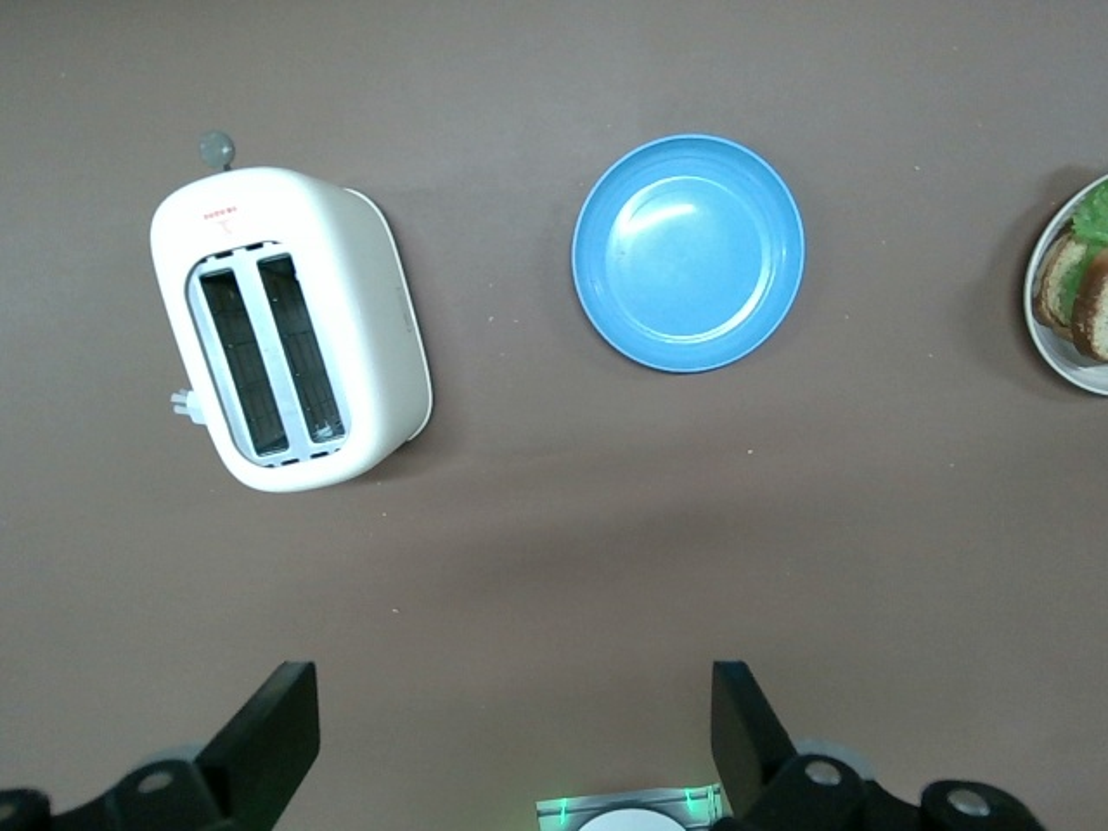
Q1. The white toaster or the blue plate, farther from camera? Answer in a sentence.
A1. The more distant is the blue plate.

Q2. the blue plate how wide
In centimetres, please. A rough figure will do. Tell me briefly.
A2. 20 centimetres

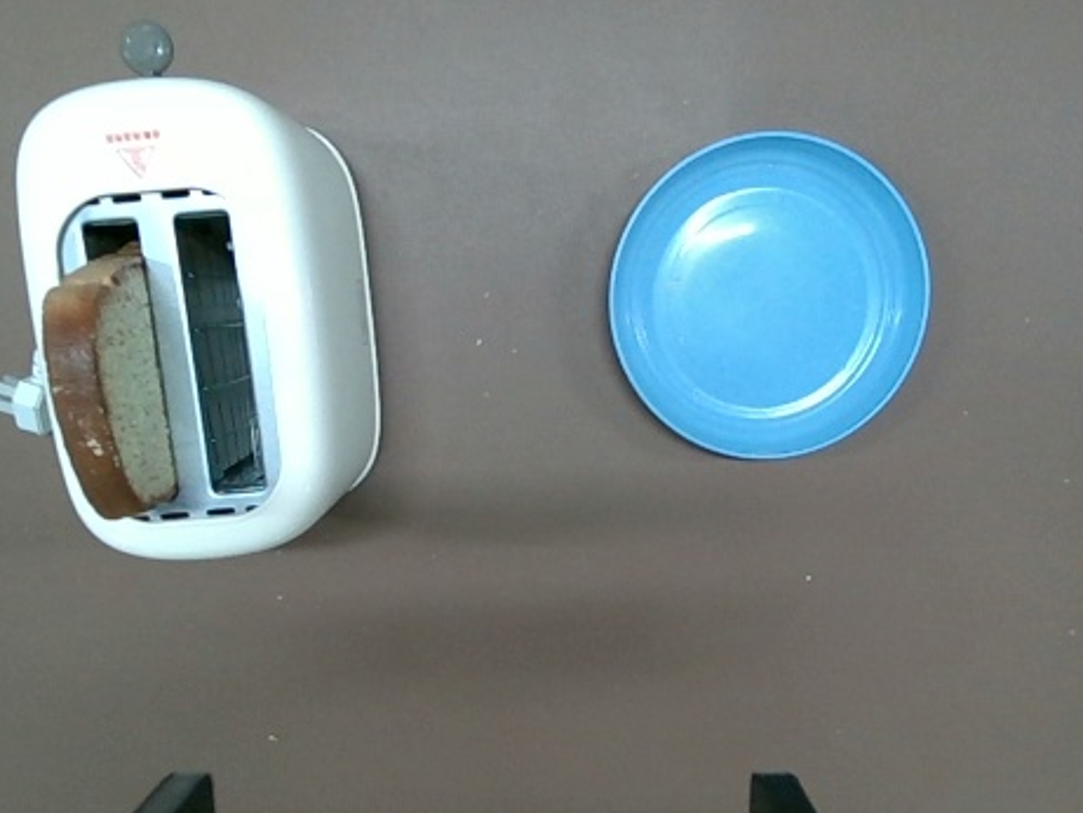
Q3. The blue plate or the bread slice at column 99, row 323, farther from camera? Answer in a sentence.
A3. The more distant is the blue plate.

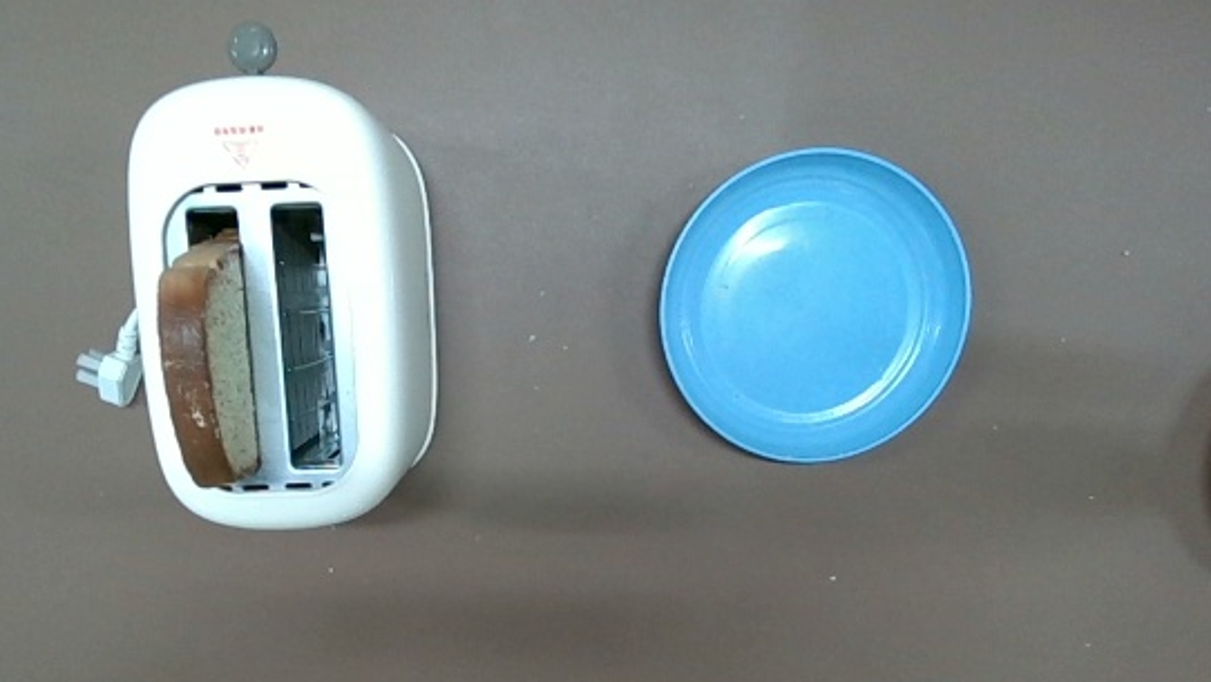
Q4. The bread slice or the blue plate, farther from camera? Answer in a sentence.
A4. The more distant is the blue plate.

